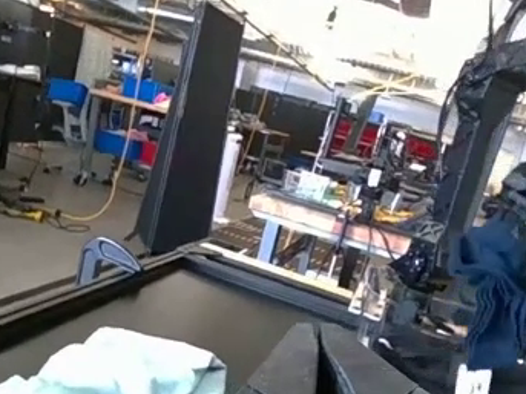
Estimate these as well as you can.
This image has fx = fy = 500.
Horizontally, the cloth near column 123, row 380 is offset from the gripper to the left.
According to the wrist camera, the cloth near column 123, row 380 sits relative to the claw's center line at 180 mm down.
The remaining forward travel before the fingers are even with the cloth near column 123, row 380 is 259 mm.
